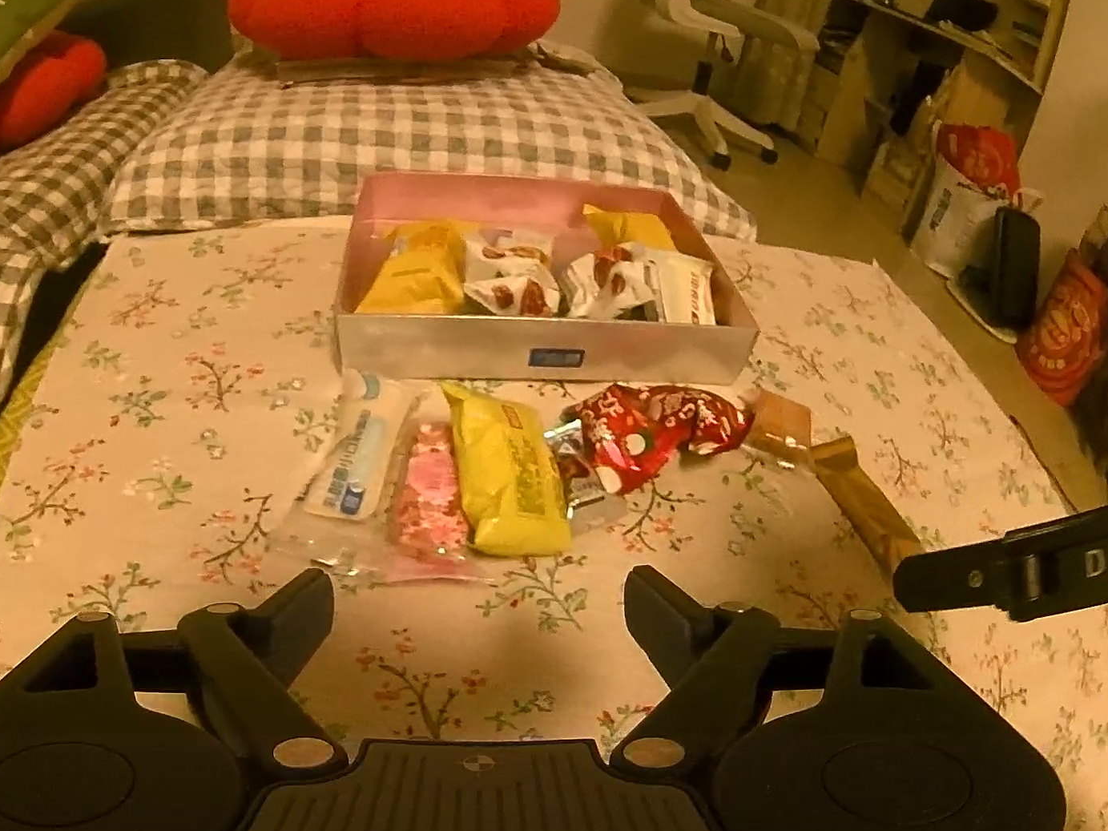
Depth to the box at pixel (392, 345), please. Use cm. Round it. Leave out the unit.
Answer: 32
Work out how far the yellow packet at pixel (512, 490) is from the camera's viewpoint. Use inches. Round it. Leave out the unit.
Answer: 10
